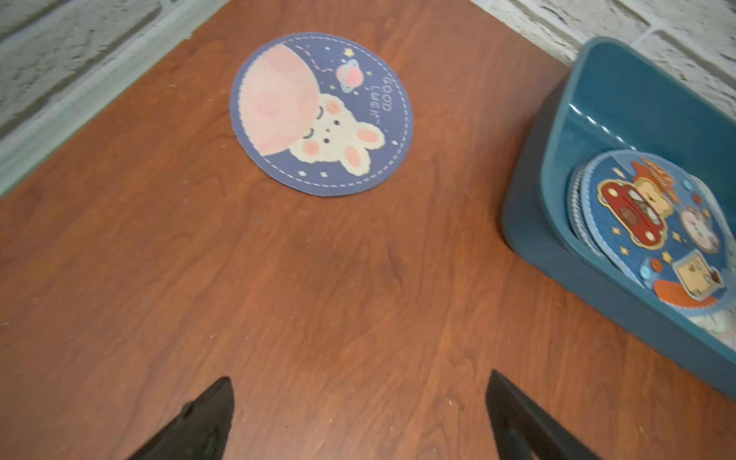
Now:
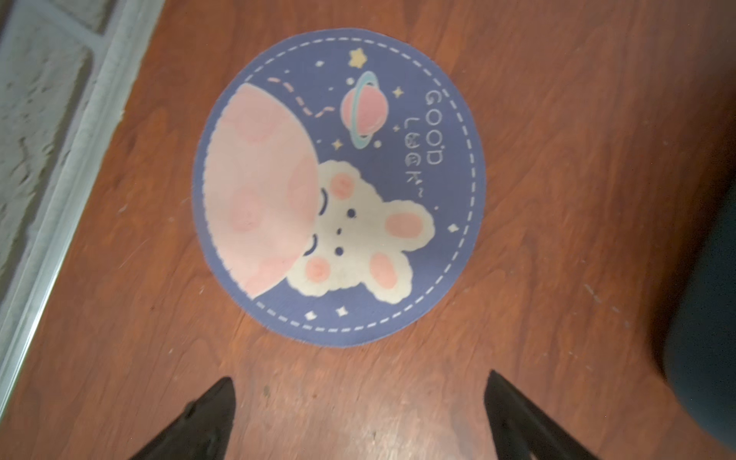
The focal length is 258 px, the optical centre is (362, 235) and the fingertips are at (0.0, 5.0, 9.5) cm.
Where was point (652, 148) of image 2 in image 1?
[490, 131]
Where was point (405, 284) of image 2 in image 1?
[365, 166]
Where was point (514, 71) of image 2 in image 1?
[428, 82]
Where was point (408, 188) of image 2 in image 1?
[371, 118]
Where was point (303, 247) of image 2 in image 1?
[303, 133]
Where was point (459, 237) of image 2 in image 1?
[397, 148]
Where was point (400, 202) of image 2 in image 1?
[366, 124]
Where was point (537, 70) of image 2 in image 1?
[438, 85]
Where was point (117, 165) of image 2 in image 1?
[176, 60]
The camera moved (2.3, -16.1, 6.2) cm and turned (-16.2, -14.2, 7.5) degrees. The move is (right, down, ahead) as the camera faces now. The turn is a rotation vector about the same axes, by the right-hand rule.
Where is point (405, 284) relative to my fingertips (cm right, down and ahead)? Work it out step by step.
Same point in image 1: (365, 166)
Lens distortion: small
Corrected for the turn = (365, 166) rotated by (16.2, 14.2, -7.5) degrees = (419, 70)
Parallax in y = 70 − 284 = -214 px
Pixels from centre = 70 − 235 = -165 px
Depth = (focal length × move down − pixels from centre × move ahead) ÷ parallax = (258 × (-16.1) − (-165) × 6.2) ÷ (-214) = (-4153.8 − (-1023)) ÷ (-214) = -3130.8 ÷ (-214) = 14.6 cm
Right of the camera ≈ 2.4 cm
Down from the camera ≈ 2.6 cm
From the fingertips = (right, down, depth) − fingertips = (2.4, 2.6, 14.6) − (0.0, 5.0, 9.5) = (2.4, -2.4, 5.1) cm
Between the fingers? no
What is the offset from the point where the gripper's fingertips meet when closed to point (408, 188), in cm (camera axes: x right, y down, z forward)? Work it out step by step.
Same point in image 1: (371, 118)
Lens distortion: small
Corrected for the turn = (371, 118) rotated by (16.2, 14.2, -7.5) degrees = (421, 2)
Parallax in y = 2 − 188 = -186 px
Pixels from centre = 2 − 235 = -233 px
Depth = (focal length × move down − pixels from centre × move ahead) ÷ parallax = (258 × (-16.1) − (-233) × 6.2) ÷ (-186) = (-4153.8 − (-1444.6)) ÷ (-186) = -2709.2 ÷ (-186) = 14.6 cm
Right of the camera ≈ 2.6 cm
Down from the camera ≈ -2.5 cm
From the fingertips = (right, down, depth) − fingertips = (2.6, -2.5, 14.6) − (0.0, 5.0, 9.5) = (2.6, -7.5, 5.1) cm
Between the fingers? no
